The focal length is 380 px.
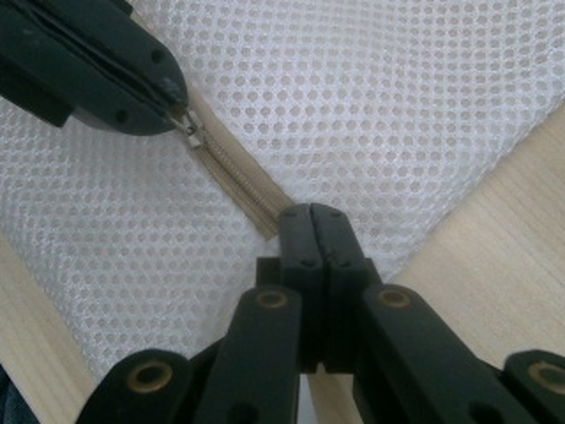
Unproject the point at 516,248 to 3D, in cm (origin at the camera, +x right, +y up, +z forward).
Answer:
(6.4, -1.0, 10.5)

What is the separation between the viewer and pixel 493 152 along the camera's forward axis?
0.103 metres

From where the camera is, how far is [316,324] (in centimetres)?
6.9

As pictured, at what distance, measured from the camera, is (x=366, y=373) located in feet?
0.208

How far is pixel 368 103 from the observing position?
0.107m

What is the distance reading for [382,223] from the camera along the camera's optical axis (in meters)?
0.103

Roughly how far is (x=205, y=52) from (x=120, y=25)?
0.121 feet

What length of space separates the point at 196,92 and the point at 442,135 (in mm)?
70

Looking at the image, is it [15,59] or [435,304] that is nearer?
[15,59]

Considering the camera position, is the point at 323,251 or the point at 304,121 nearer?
the point at 323,251

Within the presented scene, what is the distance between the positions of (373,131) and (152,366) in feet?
0.267

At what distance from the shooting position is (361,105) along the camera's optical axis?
107 millimetres

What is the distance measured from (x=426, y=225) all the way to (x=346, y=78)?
0.152 ft

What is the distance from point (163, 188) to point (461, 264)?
0.283 ft

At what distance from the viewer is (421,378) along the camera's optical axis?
4.6 centimetres

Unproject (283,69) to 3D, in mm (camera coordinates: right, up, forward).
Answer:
(0, 41, 110)

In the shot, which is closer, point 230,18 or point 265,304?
point 265,304

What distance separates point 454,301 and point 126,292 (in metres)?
0.091

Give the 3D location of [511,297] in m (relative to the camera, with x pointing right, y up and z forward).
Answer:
(0.062, -0.023, 0.104)

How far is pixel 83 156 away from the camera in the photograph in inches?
4.43

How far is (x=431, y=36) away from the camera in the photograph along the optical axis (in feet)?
0.368
